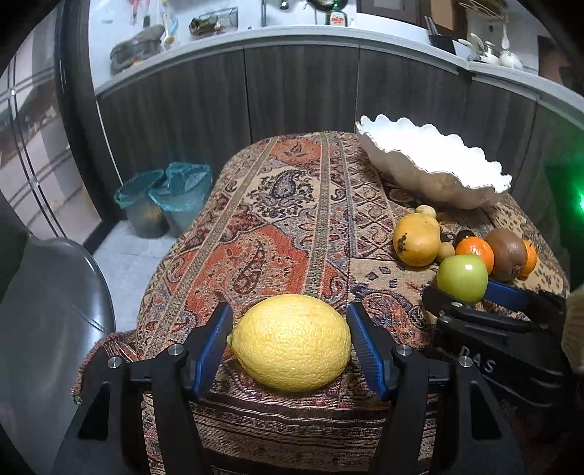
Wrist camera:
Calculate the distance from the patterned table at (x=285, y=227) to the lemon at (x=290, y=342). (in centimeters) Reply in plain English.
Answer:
About 15.1 centimeters, straight-line.
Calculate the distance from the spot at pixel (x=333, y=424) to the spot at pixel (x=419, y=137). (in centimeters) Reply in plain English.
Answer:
About 50.6 centimeters, straight-line.
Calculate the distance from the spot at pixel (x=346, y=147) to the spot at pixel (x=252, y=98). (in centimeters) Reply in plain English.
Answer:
About 52.7 centimeters, straight-line.
